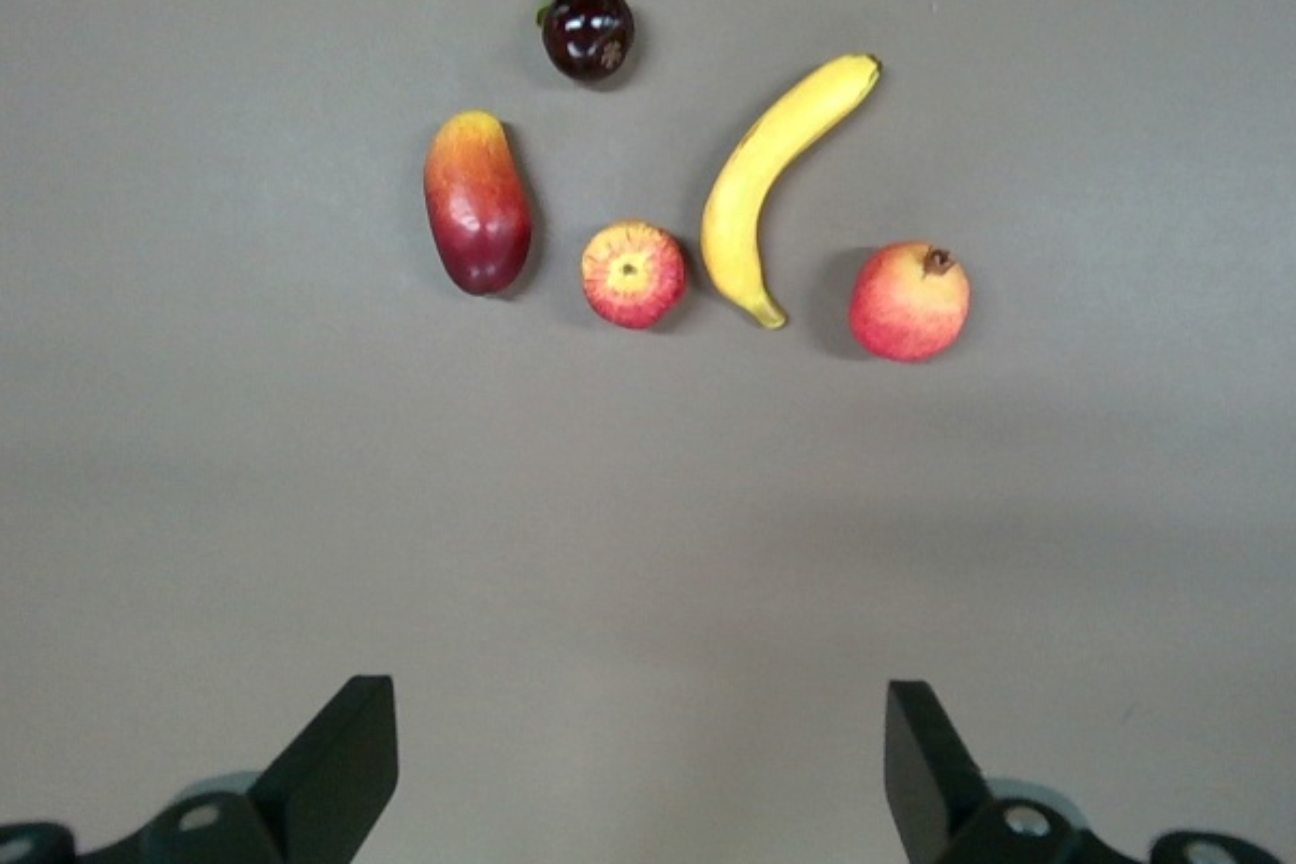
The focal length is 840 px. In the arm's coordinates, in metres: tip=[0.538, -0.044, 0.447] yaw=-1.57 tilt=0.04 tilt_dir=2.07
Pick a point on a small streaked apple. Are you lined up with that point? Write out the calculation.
Small streaked apple: at (635, 274)
Going straight down, the gripper lands at: (699, 428)
Offset right in the image: about -0.038 m
Offset up in the image: about 0.109 m
Image right, in the arm's axes = (cos(yaw), sin(yaw)) = (cos(-1.57), sin(-1.57)) = (0.001, -1.000)
Image up, in the arm's axes = (-sin(yaw), cos(yaw)) = (1.000, 0.001)
Move = offset right * image right + offset up * image up = -0.038 * (0.001, -1.000) + 0.109 * (1.000, 0.001) = (0.109, 0.038) m
Target = tip + move = (0.538, -0.044) + (0.109, 0.038) = (0.647, -0.006) m
Length of the move = sqrt(0.109^2 + 0.038^2) = 0.115 m
Lined up (within 0.02 m)? 0.115 >= 0.02, so no
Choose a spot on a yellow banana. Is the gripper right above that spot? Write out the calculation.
Yellow banana: at (761, 181)
Going straight down, the gripper lands at: (699, 428)
Offset right in the image: about 0.045 m
Offset up in the image: about 0.170 m
Image right, in the arm's axes = (cos(yaw), sin(yaw)) = (cos(-1.57), sin(-1.57)) = (0.001, -1.000)
Image up, in the arm's axes = (-sin(yaw), cos(yaw)) = (1.000, 0.001)
Move = offset right * image right + offset up * image up = 0.045 * (0.001, -1.000) + 0.170 * (1.000, 0.001) = (0.170, -0.045) m
Target = tip + move = (0.538, -0.044) + (0.170, -0.045) = (0.708, -0.089) m
Length of the move = sqrt(0.170^2 + (-0.045)^2) = 0.176 m
Lined up (within 0.02 m)? 0.176 >= 0.02, so no
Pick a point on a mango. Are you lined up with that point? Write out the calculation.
Mango: at (480, 203)
Going straight down, the gripper lands at: (699, 428)
Offset right in the image: about -0.138 m
Offset up in the image: about 0.158 m
Image right, in the arm's axes = (cos(yaw), sin(yaw)) = (cos(-1.57), sin(-1.57)) = (0.001, -1.000)
Image up, in the arm's axes = (-sin(yaw), cos(yaw)) = (1.000, 0.001)
Move = offset right * image right + offset up * image up = -0.138 * (0.001, -1.000) + 0.158 * (1.000, 0.001) = (0.158, 0.138) m
Target = tip + move = (0.538, -0.044) + (0.158, 0.138) = (0.696, 0.094) m
Length of the move = sqrt(0.158^2 + 0.138^2) = 0.210 m
Lined up (within 0.02 m)? 0.210 >= 0.02, so no
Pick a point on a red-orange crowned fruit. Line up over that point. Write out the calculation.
Red-orange crowned fruit: at (910, 301)
Going straight down, the gripper lands at: (699, 428)
Offset right in the image: about 0.136 m
Offset up in the image: about 0.088 m
Image right, in the arm's axes = (cos(yaw), sin(yaw)) = (cos(-1.57), sin(-1.57)) = (0.001, -1.000)
Image up, in the arm's axes = (-sin(yaw), cos(yaw)) = (1.000, 0.001)
Move = offset right * image right + offset up * image up = 0.136 * (0.001, -1.000) + 0.088 * (1.000, 0.001) = (0.088, -0.136) m
Target = tip + move = (0.538, -0.044) + (0.088, -0.136) = (0.626, -0.180) m
Length of the move = sqrt(0.088^2 + (-0.136)^2) = 0.162 m
Already lined up (within 0.02 m)? 0.162 >= 0.02, so no
